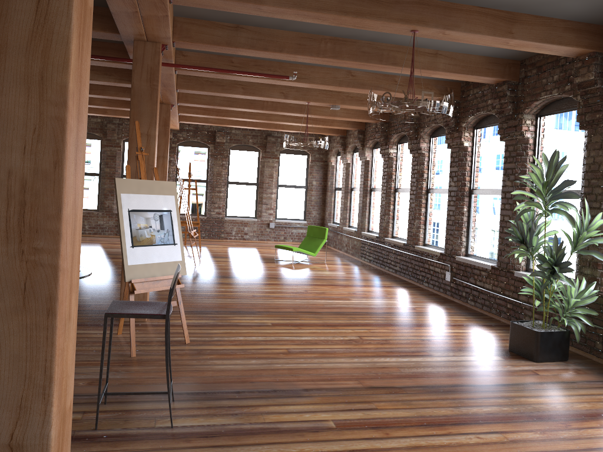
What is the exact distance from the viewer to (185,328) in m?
5.08

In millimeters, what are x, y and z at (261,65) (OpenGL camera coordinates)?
(-575, 1954, -7441)

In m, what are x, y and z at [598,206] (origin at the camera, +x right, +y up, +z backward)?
(3.06, -0.05, -5.37)

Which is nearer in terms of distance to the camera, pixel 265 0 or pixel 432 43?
pixel 265 0

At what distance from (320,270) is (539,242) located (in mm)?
5348

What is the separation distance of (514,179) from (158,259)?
458 centimetres

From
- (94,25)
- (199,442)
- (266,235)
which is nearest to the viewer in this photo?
(199,442)

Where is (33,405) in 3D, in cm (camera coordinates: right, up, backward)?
(-75, -57, -146)

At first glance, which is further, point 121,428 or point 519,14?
point 519,14

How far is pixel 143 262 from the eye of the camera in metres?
4.82

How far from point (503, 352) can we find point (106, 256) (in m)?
8.06

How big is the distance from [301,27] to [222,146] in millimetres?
9323

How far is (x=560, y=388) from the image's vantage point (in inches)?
174

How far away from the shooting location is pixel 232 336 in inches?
212

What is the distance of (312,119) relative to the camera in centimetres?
1214

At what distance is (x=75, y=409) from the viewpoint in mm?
3470

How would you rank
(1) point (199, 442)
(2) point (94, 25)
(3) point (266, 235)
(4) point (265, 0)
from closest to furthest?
(1) point (199, 442) → (4) point (265, 0) → (2) point (94, 25) → (3) point (266, 235)

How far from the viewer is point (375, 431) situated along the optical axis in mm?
3408

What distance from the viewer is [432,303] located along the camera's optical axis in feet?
25.3

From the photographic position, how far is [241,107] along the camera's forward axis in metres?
10.3

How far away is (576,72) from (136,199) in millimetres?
4675

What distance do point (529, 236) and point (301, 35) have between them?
132 inches

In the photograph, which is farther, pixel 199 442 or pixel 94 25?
pixel 94 25
